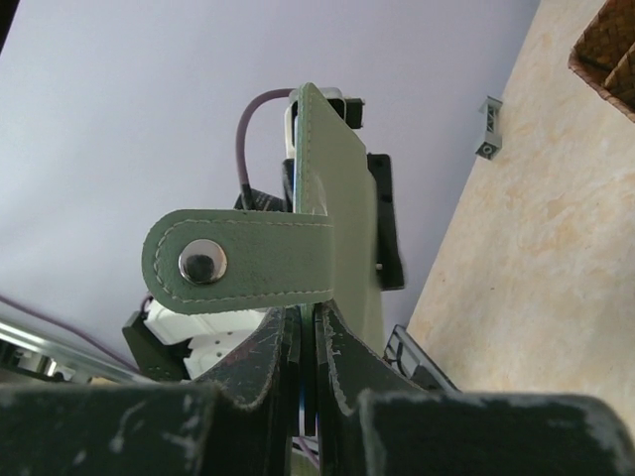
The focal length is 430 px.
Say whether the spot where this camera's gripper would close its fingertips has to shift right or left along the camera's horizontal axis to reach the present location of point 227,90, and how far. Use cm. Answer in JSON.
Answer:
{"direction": "left", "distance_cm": 17.1}

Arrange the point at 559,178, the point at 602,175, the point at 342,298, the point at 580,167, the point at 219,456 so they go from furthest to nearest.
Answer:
the point at 559,178 → the point at 580,167 → the point at 602,175 → the point at 342,298 → the point at 219,456

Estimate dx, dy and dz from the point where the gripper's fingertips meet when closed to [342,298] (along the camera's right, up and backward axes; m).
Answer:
(0.012, 0.000, -0.005)

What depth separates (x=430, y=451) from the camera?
3.0cm

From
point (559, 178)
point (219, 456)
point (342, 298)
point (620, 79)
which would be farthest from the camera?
point (559, 178)

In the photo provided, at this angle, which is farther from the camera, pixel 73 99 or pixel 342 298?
pixel 73 99

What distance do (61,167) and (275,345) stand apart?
90.4cm

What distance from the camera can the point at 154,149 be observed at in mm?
835

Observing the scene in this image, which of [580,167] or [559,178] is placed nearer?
[580,167]

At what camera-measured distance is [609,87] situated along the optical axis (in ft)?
1.074

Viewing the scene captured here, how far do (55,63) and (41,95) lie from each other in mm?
67

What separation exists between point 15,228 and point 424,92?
84.6 centimetres

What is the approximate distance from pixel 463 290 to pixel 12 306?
0.851 metres

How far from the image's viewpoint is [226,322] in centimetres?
50.1

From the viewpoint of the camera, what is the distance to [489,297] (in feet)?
1.792

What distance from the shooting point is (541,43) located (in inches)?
27.56

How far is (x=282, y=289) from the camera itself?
108mm

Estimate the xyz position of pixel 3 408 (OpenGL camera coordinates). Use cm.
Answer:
(-2.4, -1.3, -3.2)

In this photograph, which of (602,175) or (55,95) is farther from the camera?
(55,95)

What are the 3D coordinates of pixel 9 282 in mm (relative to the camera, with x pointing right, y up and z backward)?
(-610, -87, -844)

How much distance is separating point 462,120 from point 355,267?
0.757 meters

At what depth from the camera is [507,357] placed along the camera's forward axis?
1.489ft

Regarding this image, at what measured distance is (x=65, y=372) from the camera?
820 mm

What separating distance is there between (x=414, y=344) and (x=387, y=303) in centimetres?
14.4

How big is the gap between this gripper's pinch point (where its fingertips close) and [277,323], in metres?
0.041

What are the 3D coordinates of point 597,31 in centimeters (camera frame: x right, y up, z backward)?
(25.4, 18.8, -38.4)

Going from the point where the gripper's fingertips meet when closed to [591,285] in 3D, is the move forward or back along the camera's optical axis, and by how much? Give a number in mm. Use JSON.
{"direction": "forward", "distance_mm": 224}
